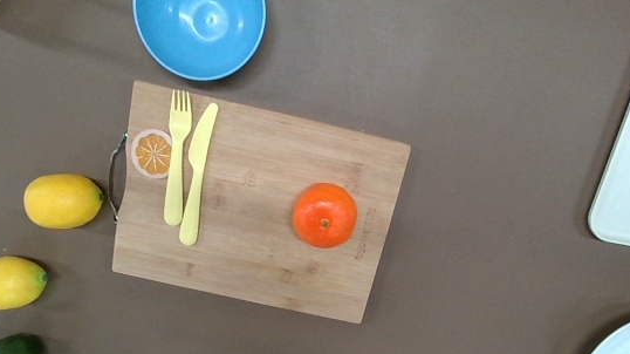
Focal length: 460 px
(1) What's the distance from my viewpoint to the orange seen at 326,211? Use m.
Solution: Roughly 0.495 m
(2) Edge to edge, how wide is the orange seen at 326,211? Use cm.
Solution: Roughly 7.0 cm
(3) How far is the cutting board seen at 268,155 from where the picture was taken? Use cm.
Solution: Roughly 53.6 cm
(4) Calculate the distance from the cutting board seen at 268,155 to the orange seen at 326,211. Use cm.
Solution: Roughly 10.3 cm
